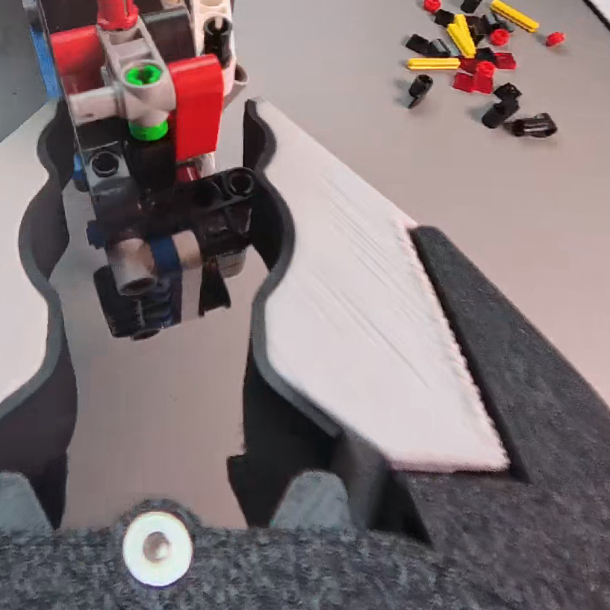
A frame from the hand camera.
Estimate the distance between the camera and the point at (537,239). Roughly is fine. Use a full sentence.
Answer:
Relative to the camera, the point at (537,239) sits at a depth of 0.25 m.
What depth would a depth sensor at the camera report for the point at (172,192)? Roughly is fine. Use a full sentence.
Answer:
The distance between the lens and the point at (172,192) is 0.12 m.
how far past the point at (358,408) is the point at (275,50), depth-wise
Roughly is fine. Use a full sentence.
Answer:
The depth gap between the point at (358,408) and the farther point at (275,50) is 0.18 m.
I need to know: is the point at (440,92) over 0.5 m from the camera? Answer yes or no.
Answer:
no
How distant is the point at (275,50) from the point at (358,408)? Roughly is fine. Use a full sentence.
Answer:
The real-world distance between the point at (358,408) and the point at (275,50) is approximately 0.22 m.
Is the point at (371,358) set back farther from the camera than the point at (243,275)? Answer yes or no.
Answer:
no
